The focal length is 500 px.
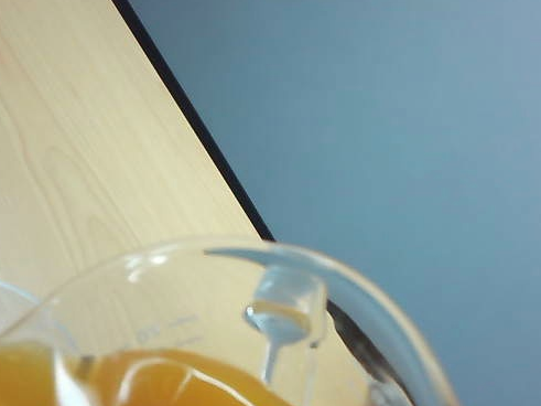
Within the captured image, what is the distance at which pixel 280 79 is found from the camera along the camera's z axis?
1542 mm

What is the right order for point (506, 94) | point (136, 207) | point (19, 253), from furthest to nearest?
1. point (506, 94)
2. point (136, 207)
3. point (19, 253)

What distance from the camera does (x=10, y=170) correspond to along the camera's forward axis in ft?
1.247

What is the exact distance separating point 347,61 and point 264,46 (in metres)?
0.283

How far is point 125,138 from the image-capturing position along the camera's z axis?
49.0 centimetres

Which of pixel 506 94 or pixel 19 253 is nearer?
pixel 19 253

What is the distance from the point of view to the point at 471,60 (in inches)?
48.39

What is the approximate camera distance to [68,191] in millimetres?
408

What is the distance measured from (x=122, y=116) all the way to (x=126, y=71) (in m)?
0.072

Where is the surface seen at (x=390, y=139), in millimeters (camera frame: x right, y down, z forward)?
(335, -177, 1387)

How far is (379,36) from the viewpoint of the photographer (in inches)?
52.95

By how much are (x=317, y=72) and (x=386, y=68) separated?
209 mm

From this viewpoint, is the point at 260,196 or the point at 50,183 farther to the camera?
the point at 260,196

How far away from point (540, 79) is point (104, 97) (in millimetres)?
1046

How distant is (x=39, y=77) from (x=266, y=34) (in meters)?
1.172

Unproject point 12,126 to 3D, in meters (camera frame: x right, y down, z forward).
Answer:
(-0.202, -0.060, 0.403)

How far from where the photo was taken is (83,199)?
0.414 m

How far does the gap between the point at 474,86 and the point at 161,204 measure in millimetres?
1018

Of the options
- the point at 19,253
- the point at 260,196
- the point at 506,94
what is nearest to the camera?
the point at 19,253

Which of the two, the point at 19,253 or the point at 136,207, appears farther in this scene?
the point at 136,207

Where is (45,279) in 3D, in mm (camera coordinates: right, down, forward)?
(-155, 53, 354)

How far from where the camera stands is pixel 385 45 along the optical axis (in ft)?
4.408

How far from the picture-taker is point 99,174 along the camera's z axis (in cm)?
44.2
